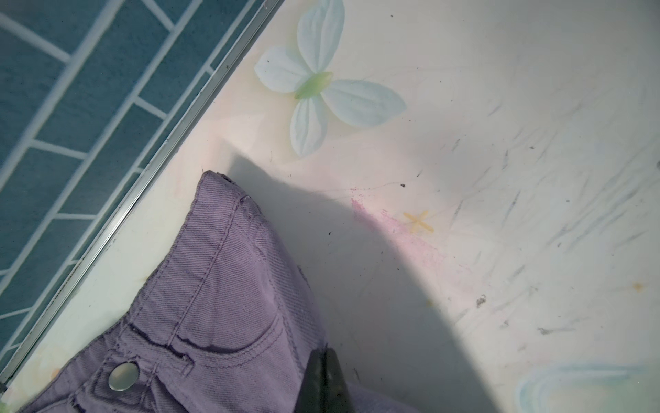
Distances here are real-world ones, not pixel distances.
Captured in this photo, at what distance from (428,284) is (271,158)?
0.477 feet

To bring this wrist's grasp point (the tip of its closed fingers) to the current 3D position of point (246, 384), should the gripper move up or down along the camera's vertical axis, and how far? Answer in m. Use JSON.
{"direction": "down", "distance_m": 0.060}

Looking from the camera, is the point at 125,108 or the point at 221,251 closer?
the point at 221,251

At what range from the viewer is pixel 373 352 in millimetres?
167

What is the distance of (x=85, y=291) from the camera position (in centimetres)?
20.5

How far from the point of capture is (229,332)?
166mm

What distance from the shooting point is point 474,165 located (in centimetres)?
15.9

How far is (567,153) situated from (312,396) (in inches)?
7.97

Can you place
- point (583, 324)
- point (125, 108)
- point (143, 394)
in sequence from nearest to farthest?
1. point (583, 324)
2. point (143, 394)
3. point (125, 108)

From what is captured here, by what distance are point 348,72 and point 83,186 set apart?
10.04 inches

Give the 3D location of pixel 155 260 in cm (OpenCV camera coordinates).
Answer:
(-14.3, 3.4, 19.5)

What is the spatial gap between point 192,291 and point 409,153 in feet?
0.607

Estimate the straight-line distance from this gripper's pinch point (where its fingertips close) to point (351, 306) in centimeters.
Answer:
7.8

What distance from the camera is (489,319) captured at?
156 mm

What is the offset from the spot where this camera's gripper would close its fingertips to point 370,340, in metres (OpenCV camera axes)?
(0.033, 0.033, 0.072)

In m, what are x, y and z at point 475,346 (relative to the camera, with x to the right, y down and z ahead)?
(0.103, 0.082, 0.157)

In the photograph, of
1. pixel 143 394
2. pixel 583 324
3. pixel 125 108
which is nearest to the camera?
pixel 583 324

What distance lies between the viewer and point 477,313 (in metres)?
0.157

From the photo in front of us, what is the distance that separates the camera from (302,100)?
7.06 inches

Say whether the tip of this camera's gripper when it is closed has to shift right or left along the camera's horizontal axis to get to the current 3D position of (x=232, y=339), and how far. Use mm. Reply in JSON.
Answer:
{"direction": "left", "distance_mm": 66}

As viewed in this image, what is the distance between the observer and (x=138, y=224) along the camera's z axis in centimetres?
19.9

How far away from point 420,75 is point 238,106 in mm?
141

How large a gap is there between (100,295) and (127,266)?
0.122ft

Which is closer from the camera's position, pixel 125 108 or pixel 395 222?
pixel 395 222

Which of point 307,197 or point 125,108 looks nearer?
point 307,197

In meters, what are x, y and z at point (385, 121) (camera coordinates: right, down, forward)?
(0.045, -0.065, 0.169)

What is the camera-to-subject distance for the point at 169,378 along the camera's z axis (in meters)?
0.171
